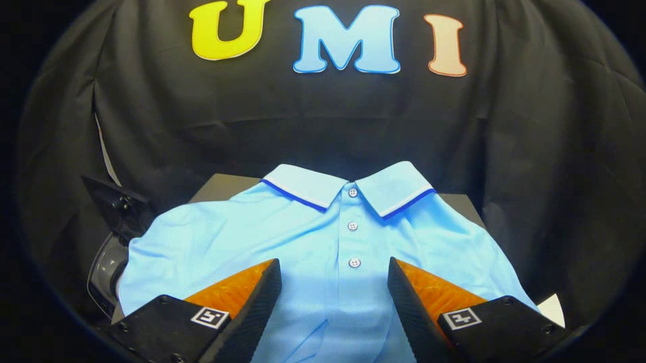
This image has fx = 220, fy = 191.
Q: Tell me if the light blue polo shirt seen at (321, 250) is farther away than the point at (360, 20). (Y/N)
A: N
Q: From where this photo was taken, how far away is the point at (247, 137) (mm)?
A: 753
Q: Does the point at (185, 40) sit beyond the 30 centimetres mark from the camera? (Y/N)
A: Y
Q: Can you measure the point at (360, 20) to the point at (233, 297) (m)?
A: 0.815
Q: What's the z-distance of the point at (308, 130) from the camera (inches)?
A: 29.7
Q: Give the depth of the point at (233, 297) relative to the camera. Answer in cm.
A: 9.3
